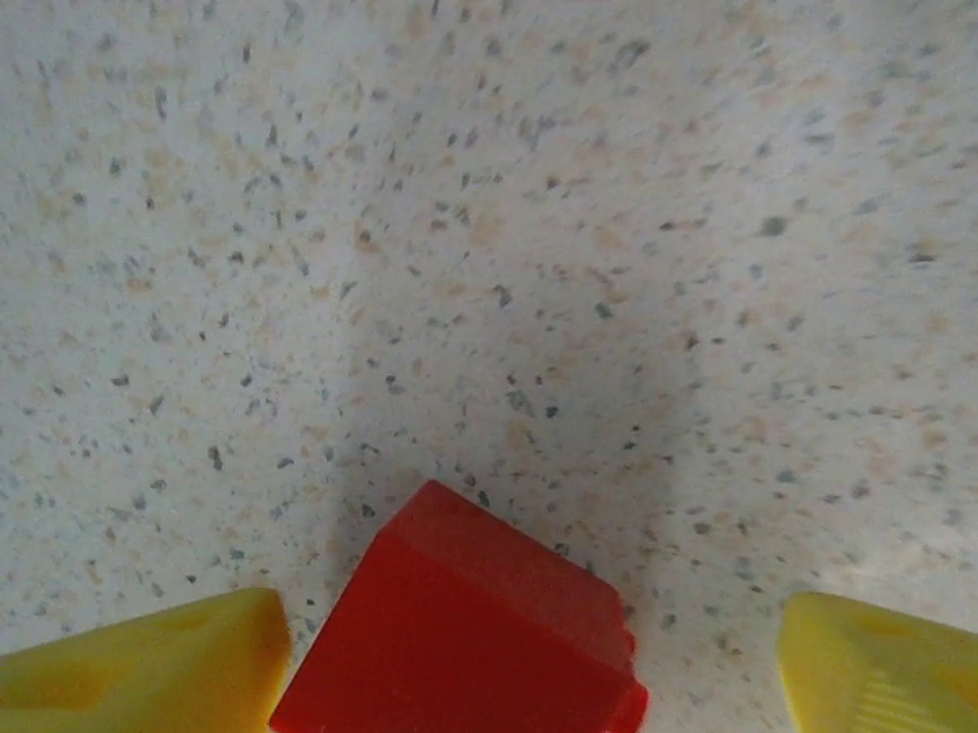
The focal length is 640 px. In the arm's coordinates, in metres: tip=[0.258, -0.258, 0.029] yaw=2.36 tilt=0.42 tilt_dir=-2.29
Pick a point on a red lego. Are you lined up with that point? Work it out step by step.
Red lego: pixel (467, 652)
Spot straight below the gripper: (531, 624)
Gap right in the picture ~ -0.008 m
Gap up in the picture ~ 0.001 m
Picture right, in the arm's axes = (cos(yaw), sin(yaw)) = (cos(2.36), sin(2.36)) = (-0.710, 0.704)
Picture up, in the arm's axes = (-sin(yaw), cos(yaw)) = (-0.704, -0.710)
Move = gap right * picture right + gap up * picture up = -0.008 * (-0.710, 0.704) + 0.001 * (-0.704, -0.710) = (0.005, -0.006) m
Target = tip + move = (0.258, -0.258) + (0.005, -0.006) = (0.263, -0.264) m
Distance to move = sqrt(0.005**2 + (-0.006)**2) = 0.008 m
Lined up (within 0.02 m)? 0.008 < 0.02, so yes
